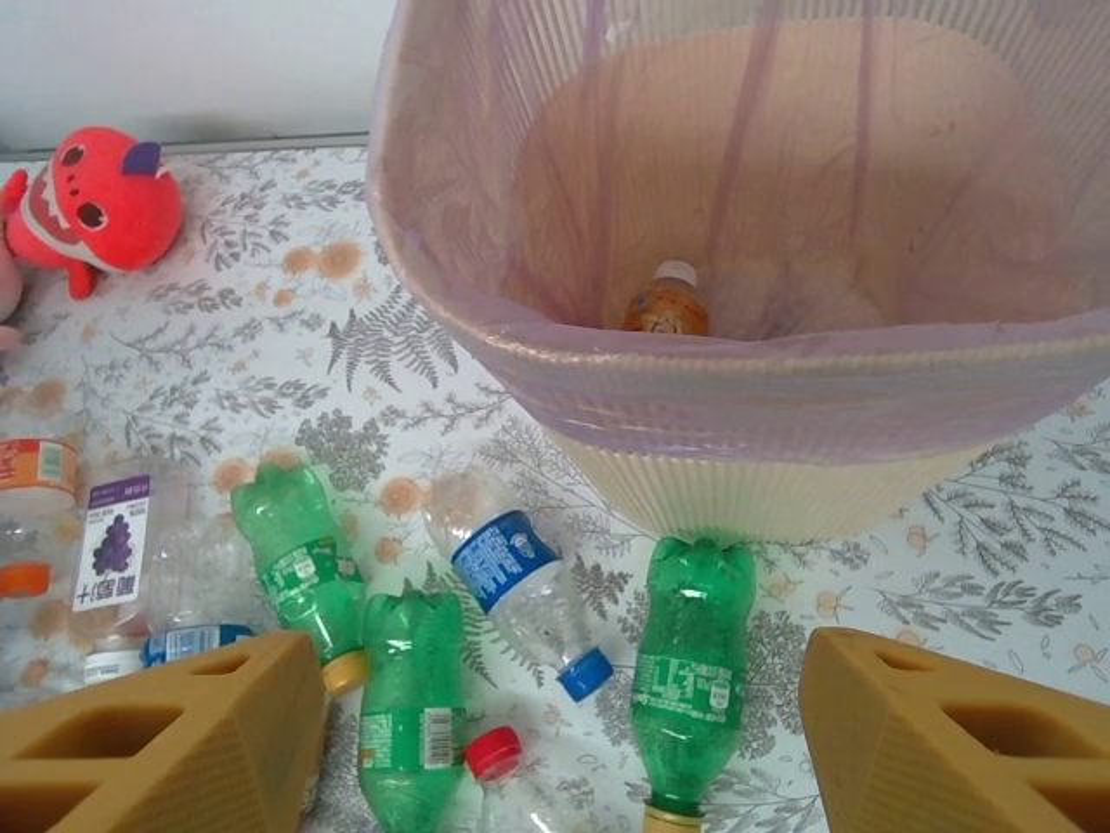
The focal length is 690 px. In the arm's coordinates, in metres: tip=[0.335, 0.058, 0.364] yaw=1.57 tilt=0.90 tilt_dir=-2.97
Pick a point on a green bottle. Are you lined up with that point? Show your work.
Green bottle: pixel (694, 669)
Where the gripper would land if it went straight down: (676, 705)
Offset right in the picture: about 0.010 m
Offset up in the picture: about 0.018 m
Picture right, in the arm's axes = (cos(yaw), sin(yaw)) = (cos(1.57), sin(1.57)) = (0.001, 1.000)
Picture up, in the arm's axes = (-sin(yaw), cos(yaw)) = (-1.000, 0.001)
Move = offset right * picture right + offset up * picture up = 0.010 * (0.001, 1.000) + 0.018 * (-1.000, 0.001) = (-0.018, 0.010) m
New position = tip + move = (0.335, 0.058) + (-0.018, 0.010) = (0.317, 0.068) m
Length of the move = sqrt((-0.018)^2 + 0.010^2) = 0.021 m
Lined up (within 0.02 m)? 0.021 >= 0.02, so no
